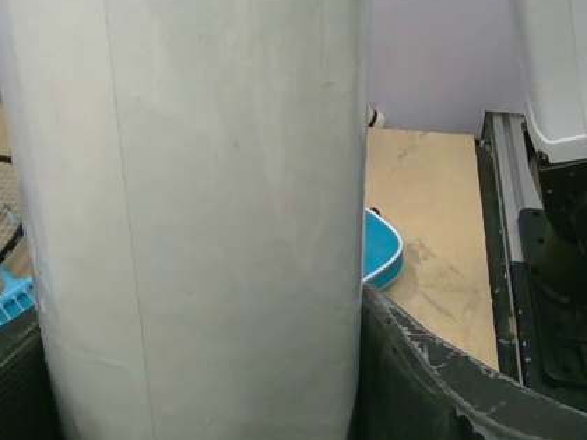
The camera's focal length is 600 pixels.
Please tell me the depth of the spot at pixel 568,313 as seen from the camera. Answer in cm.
The camera is 47.1 centimetres from the spot at pixel 568,313.
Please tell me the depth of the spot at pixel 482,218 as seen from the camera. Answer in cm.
The camera is 58.9 centimetres from the spot at pixel 482,218.
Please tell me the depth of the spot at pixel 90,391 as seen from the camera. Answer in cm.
The camera is 9.1 centimetres from the spot at pixel 90,391.
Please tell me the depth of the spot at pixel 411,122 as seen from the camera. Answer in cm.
The camera is 75.9 centimetres from the spot at pixel 411,122.
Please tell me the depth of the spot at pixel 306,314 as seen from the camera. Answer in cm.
The camera is 9.1 centimetres from the spot at pixel 306,314.
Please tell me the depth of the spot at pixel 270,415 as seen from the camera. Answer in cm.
The camera is 9.2 centimetres from the spot at pixel 270,415.
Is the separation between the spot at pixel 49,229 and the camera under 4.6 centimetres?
No.
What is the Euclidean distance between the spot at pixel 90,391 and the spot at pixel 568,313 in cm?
Around 45.1 centimetres.
